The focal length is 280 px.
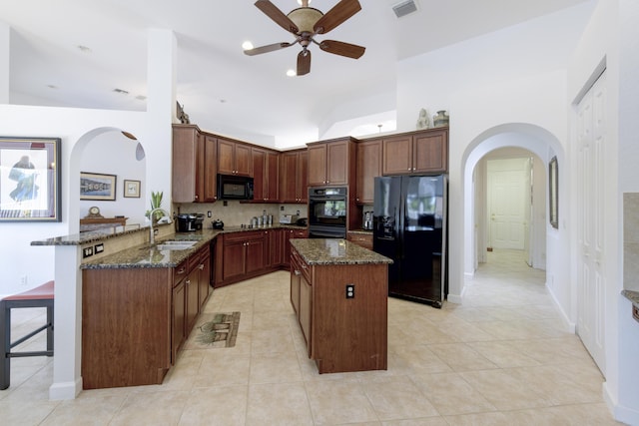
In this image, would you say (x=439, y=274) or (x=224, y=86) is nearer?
(x=439, y=274)

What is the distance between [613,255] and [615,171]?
0.55 m

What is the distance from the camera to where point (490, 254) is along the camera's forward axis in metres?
7.51

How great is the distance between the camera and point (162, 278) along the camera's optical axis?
2.03 m

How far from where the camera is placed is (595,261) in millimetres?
2312

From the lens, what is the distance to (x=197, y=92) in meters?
5.44

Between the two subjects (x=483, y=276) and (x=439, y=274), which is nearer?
(x=439, y=274)

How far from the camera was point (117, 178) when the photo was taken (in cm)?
674

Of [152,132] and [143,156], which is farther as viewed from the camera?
[143,156]

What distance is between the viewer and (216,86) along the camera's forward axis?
518 centimetres

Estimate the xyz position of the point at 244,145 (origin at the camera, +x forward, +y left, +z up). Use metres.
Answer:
(5.06, 1.37, 1.24)

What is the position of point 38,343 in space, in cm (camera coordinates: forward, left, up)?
(252, 255, -119)

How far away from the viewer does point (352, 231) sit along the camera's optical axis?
458 cm

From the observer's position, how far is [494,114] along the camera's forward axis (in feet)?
11.4

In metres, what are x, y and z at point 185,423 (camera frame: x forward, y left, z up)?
(1.65, 0.80, -1.25)

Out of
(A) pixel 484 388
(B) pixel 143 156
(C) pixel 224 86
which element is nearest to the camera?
(A) pixel 484 388

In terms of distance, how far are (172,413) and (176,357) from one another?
22.8 inches

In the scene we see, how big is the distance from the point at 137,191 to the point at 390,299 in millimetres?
6613

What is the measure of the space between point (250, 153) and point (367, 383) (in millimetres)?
4282

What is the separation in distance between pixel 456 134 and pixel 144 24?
14.2 ft

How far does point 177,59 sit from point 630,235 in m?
5.38

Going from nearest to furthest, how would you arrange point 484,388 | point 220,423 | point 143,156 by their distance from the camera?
point 220,423 < point 484,388 < point 143,156

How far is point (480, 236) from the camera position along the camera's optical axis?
6590 millimetres
